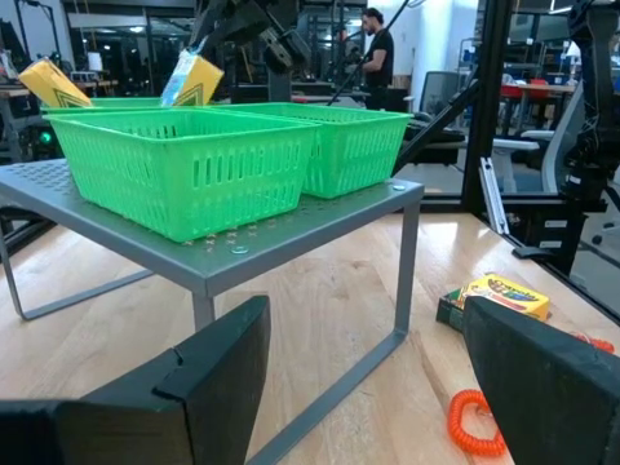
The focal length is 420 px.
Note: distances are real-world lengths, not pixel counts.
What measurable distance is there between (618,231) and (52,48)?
16.473 ft

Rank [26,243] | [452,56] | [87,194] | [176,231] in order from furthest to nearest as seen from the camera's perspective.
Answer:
[452,56]
[26,243]
[87,194]
[176,231]

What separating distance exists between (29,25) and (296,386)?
4.878 meters

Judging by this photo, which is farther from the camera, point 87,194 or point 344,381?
point 344,381

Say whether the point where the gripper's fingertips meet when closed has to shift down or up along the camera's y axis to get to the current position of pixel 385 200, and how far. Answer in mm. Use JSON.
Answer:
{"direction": "up", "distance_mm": 44}

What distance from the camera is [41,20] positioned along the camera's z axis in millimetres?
3961

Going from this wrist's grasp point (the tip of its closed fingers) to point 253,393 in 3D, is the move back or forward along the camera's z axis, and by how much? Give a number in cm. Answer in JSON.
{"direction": "back", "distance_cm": 1.9}

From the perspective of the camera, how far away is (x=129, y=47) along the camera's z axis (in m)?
4.095

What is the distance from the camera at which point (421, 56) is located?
3.809 meters

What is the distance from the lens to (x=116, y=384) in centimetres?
6.3

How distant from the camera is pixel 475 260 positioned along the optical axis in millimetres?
585

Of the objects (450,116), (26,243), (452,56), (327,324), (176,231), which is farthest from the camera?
(452,56)

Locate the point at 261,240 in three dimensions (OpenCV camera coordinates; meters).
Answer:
(-0.027, 0.005, 0.239)

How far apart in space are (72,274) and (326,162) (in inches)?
16.14

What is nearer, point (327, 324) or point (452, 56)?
point (327, 324)

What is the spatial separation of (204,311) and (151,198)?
2.77 inches

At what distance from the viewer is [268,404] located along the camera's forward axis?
32.8 centimetres

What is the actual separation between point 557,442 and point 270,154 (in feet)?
0.689

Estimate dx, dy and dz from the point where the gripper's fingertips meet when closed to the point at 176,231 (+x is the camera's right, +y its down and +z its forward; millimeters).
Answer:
(-87, -20, 119)

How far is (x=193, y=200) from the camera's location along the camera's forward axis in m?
0.226

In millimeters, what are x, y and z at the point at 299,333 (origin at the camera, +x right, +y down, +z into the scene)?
(-10, 101, 418)

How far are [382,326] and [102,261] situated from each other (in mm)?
392

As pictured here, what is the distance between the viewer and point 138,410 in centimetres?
4.7

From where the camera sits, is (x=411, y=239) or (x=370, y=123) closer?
(x=370, y=123)

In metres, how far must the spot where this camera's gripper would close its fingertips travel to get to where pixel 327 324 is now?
0.333

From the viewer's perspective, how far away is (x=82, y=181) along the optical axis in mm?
293

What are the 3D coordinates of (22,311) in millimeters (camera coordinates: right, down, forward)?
(-299, 83, 447)
